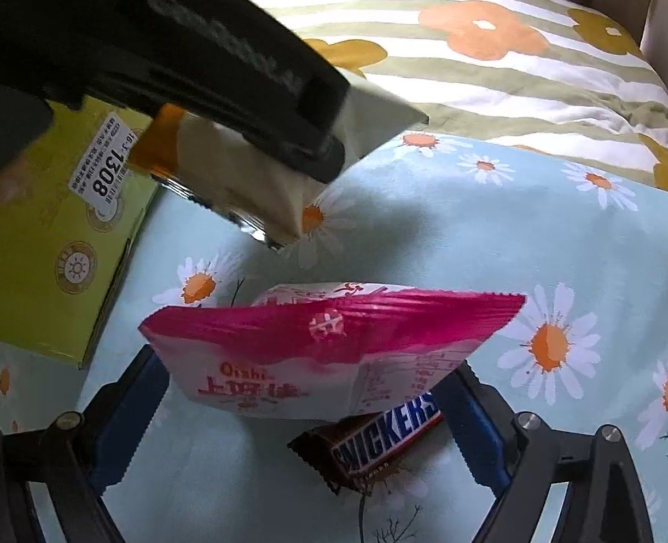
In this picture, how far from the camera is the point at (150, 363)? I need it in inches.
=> The camera is 3.7 inches from the point at (150, 363).
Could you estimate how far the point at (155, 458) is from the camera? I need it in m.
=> The depth is 0.143 metres.
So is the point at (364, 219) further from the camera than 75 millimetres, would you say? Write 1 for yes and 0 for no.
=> 1
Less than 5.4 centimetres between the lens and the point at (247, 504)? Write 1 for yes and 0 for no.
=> 0
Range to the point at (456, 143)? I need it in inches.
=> 8.0 inches from the camera.
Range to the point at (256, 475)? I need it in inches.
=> I'd estimate 5.3 inches.
